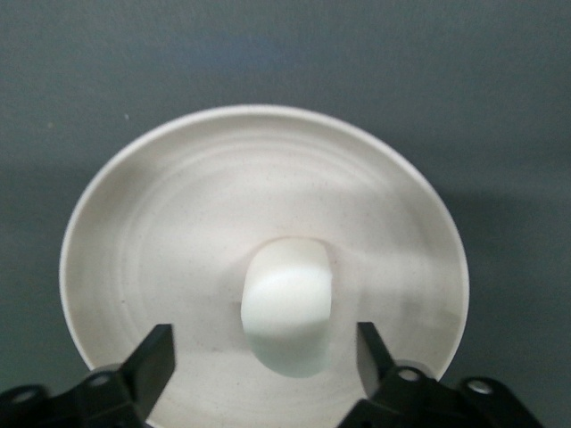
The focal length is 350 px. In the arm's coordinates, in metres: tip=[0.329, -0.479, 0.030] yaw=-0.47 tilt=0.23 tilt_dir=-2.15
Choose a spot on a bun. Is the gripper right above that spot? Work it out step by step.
Bun: at (287, 308)
Going straight down, the gripper lands at: (266, 348)
Gap right in the image ≈ 0.011 m
Gap up in the image ≈ 0.026 m
Image right, in the arm's axes = (cos(yaw), sin(yaw)) = (cos(-0.47), sin(-0.47)) = (0.892, -0.453)
Image up, in the arm's axes = (-sin(yaw), cos(yaw)) = (0.453, 0.892)
Move = gap right * image right + gap up * image up = 0.011 * (0.892, -0.453) + 0.026 * (0.453, 0.892) = (0.022, 0.018) m
Target = tip + move = (0.329, -0.479) + (0.022, 0.018) = (0.351, -0.461) m
Length of the move = sqrt(0.022^2 + 0.018^2) = 0.028 m
Lined up (within 0.02 m)? 0.028 >= 0.02, so no
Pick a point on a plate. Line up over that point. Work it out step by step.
Plate: at (160, 232)
Going straight down, the gripper lands at: (266, 348)
Gap right in the image ≈ -0.055 m
Gap up in the image ≈ 0.048 m
Image right, in the arm's axes = (cos(yaw), sin(yaw)) = (cos(-0.47), sin(-0.47)) = (0.892, -0.453)
Image up, in the arm's axes = (-sin(yaw), cos(yaw)) = (0.453, 0.892)
Move = gap right * image right + gap up * image up = -0.055 * (0.892, -0.453) + 0.048 * (0.453, 0.892) = (-0.027, 0.068) m
Target = tip + move = (0.329, -0.479) + (-0.027, 0.068) = (0.302, -0.411) m
Length of the move = sqrt((-0.027)^2 + 0.068^2) = 0.073 m
Lined up before the move (within 0.02 m)? 0.073 >= 0.02, so no
